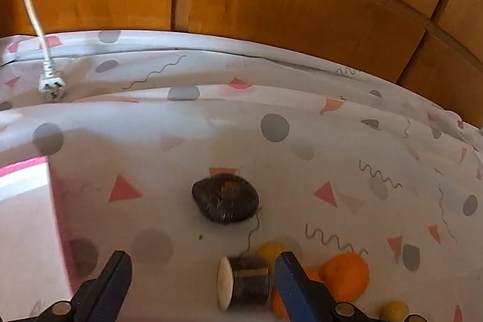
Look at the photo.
The way the dark round fruit seen at (224, 201) must go, vertically in the frame, to land at the small yellow fruit seen at (395, 310) is down.
The side of the image the small yellow fruit seen at (395, 310) must move toward to reach the dark round fruit seen at (224, 201) is the left.
